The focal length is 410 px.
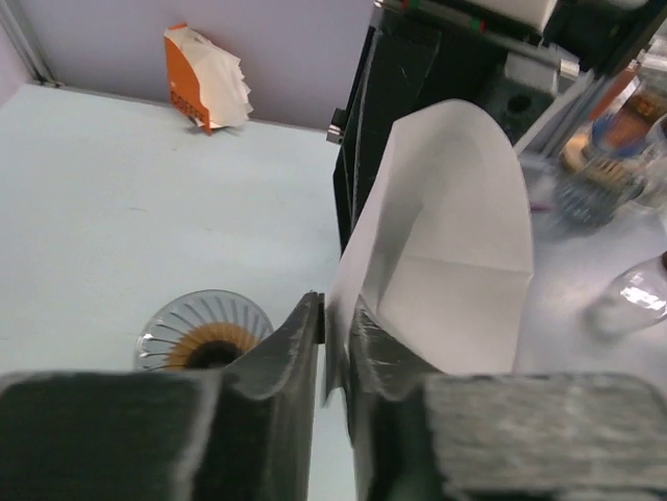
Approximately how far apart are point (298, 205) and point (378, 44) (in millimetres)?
549

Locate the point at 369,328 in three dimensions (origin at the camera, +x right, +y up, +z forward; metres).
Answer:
(0.009, -0.020, 0.108)

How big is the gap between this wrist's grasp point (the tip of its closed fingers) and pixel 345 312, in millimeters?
21

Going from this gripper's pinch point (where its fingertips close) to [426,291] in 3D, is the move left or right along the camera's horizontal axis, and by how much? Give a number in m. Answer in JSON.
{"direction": "right", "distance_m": 0.036}

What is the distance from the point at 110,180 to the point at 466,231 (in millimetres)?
679

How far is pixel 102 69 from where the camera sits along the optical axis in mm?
796

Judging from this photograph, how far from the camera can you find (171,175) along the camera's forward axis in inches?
27.09

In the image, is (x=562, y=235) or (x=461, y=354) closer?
(x=461, y=354)

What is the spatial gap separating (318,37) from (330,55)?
3.8 centimetres

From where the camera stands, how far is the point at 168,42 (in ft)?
2.268

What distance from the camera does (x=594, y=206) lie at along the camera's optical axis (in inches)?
27.99

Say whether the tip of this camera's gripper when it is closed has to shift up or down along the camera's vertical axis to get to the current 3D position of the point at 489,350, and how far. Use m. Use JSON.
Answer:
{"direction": "down", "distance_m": 0.019}

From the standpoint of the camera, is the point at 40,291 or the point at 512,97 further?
the point at 40,291

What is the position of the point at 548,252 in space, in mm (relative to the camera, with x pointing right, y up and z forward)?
(361, 2, 690)

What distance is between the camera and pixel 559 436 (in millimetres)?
31

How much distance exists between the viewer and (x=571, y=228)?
72.5cm

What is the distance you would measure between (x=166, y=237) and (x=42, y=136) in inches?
12.69

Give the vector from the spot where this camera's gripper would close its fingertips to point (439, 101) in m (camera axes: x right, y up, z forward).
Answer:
(0.043, 0.079, 0.014)

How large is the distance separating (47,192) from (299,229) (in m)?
0.403

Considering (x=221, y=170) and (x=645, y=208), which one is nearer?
(x=221, y=170)

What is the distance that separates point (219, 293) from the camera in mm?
360

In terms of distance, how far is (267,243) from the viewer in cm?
63.4

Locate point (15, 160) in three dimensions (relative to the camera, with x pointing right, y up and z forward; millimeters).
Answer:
(-533, 154, 667)

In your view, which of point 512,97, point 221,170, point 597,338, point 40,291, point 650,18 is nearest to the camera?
point 512,97

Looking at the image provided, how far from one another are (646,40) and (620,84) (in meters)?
0.466

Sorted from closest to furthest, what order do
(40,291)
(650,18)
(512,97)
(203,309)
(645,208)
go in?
(512,97) → (203,309) → (650,18) → (40,291) → (645,208)

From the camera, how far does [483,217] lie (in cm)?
14.0
